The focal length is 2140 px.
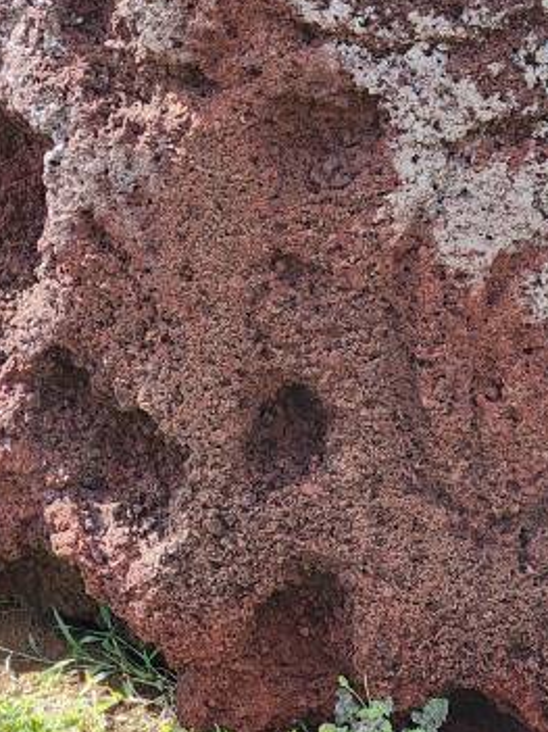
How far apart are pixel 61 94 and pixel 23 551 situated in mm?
727

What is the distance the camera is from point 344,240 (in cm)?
283

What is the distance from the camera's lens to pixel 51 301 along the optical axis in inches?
118

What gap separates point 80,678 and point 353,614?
51 centimetres

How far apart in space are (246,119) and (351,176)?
0.16 metres

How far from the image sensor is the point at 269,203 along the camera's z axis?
2836 millimetres

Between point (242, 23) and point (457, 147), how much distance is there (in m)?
0.32

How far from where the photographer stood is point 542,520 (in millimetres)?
2925

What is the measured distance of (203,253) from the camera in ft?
9.40

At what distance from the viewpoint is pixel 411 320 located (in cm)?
287

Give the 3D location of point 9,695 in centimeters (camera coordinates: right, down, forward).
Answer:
(-39, 49, 324)

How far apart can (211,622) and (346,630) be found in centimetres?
19

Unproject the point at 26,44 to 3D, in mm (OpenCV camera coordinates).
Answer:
(-341, -441, 2950)

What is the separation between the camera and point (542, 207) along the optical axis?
2.80 meters

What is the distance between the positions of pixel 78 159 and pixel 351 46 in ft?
1.38

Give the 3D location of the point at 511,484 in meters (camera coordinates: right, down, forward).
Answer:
(0.32, 0.16, 2.90)

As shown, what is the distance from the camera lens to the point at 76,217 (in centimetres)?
293

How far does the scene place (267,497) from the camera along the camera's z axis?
115 inches
